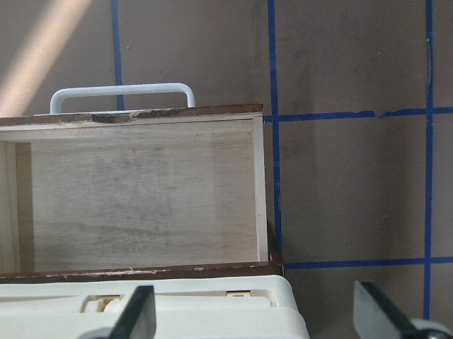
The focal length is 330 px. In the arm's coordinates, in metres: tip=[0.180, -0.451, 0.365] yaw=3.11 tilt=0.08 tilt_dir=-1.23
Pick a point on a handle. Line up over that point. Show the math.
Handle: at (60, 95)
Where the gripper would land: (245, 211)
Offset right in the picture: about -0.209 m
Offset up in the picture: about 0.142 m
Picture right, in the arm's axes = (cos(yaw), sin(yaw)) = (cos(3.11), sin(3.11)) = (-1.000, 0.032)
Picture up, in the arm's axes = (-sin(yaw), cos(yaw)) = (-0.032, -1.000)
Move = offset right * picture right + offset up * picture up = -0.209 * (-1.000, 0.032) + 0.142 * (-0.032, -1.000) = (0.204, -0.149) m
Target = tip + move = (0.180, -0.451) + (0.204, -0.149) = (0.384, -0.600) m
Length of the move = sqrt(0.204^2 + (-0.149)^2) = 0.253 m
Lined up before the move (within 0.02 m)? 0.253 >= 0.02, so no
